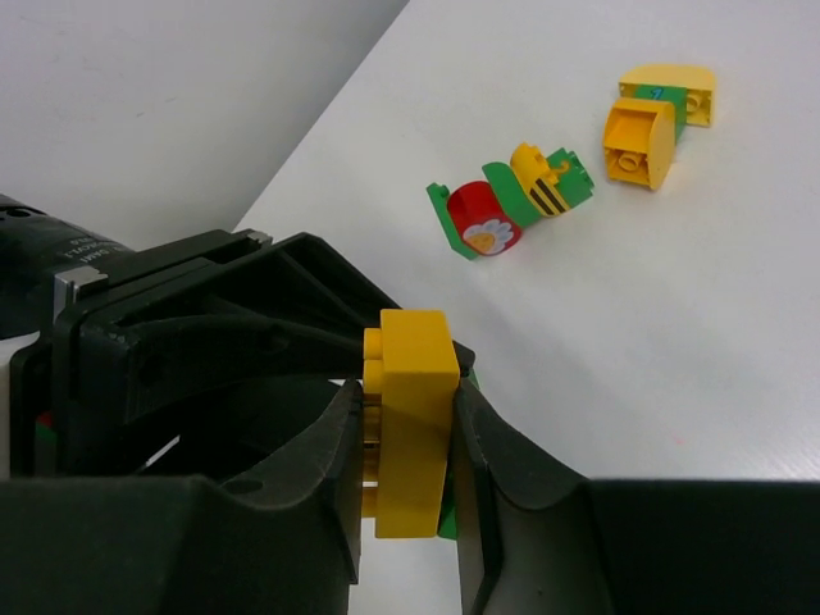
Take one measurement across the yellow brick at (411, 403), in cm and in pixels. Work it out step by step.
Real span ≈ 6.9 cm
Opposite edges: (409, 539), (413, 311)
Span in the image = √((413 - 409)² + (539 - 311)²) = 228 px
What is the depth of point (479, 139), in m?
0.453
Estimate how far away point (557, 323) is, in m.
0.375
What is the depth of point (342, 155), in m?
0.548
